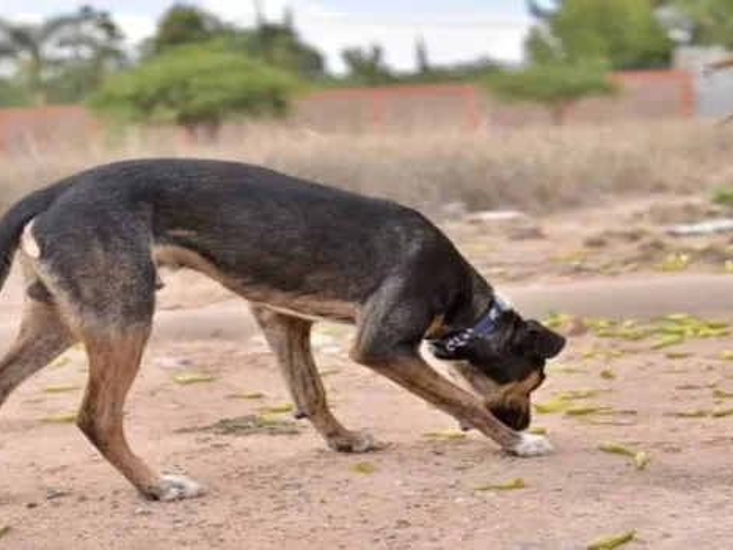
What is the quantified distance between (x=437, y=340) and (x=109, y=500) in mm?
1406

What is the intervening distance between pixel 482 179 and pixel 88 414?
9.23 meters

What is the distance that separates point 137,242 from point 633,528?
185 centimetres

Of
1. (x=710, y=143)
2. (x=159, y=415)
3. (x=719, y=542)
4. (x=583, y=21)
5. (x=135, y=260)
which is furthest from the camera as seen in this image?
(x=583, y=21)

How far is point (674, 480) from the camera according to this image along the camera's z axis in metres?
5.30

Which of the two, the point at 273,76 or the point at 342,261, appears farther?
the point at 273,76

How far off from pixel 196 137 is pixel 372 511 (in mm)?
16756

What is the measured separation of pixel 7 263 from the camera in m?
5.44

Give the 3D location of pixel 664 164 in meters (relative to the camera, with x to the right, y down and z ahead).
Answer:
(2.96, -1.10, 16.47)

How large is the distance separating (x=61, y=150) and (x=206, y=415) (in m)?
8.99

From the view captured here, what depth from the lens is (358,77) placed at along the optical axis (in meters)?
42.6

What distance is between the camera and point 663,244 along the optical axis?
37.0ft

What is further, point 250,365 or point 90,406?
point 250,365

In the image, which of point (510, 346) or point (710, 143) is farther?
point (710, 143)

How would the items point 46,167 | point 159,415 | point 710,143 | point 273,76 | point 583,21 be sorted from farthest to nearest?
point 583,21 → point 273,76 → point 710,143 → point 46,167 → point 159,415

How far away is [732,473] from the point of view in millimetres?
5329

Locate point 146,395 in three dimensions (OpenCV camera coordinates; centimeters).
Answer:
(-98, 53, 733)

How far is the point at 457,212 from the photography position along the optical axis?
13713 millimetres

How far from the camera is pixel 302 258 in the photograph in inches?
226

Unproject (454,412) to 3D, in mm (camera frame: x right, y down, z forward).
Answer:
(312, 488, 5882)

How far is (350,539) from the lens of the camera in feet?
15.6

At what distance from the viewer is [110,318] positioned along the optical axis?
531 centimetres

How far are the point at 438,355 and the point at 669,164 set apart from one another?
418 inches
